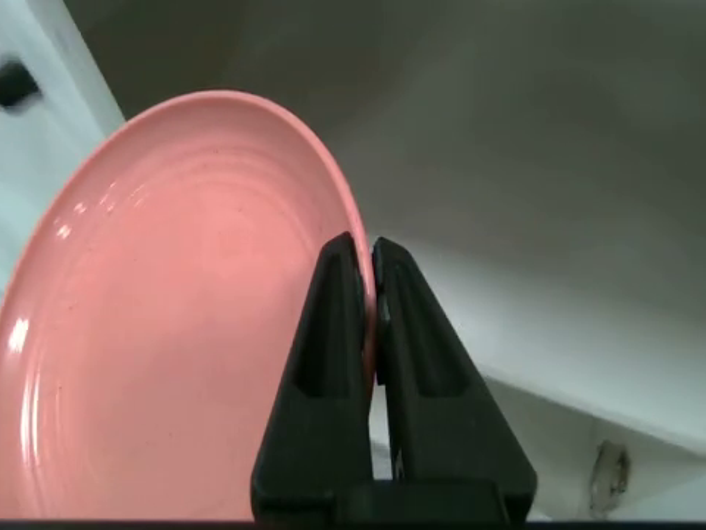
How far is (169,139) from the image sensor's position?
160 millimetres

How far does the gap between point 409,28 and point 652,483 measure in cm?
45.4

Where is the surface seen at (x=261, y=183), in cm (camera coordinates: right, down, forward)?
(-2.9, -2.5, 14.7)

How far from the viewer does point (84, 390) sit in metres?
0.169

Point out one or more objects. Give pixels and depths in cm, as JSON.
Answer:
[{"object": "pink plate", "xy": [171, 308], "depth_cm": 15.9}]

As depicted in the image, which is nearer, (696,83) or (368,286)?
(368,286)

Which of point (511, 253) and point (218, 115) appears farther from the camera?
point (511, 253)

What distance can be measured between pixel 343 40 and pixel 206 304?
41.8cm

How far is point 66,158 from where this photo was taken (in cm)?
28.1

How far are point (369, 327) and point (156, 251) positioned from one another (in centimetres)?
9.7

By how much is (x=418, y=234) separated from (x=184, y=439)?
0.246 metres

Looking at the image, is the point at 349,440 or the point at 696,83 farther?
the point at 696,83

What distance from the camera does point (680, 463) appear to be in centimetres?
32.7

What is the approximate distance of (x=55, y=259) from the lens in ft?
0.581

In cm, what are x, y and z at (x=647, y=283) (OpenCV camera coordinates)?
(19.4, 1.2, 32.1)

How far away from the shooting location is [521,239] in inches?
13.73

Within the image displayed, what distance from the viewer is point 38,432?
16.7cm

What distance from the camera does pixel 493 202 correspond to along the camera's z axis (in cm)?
36.9
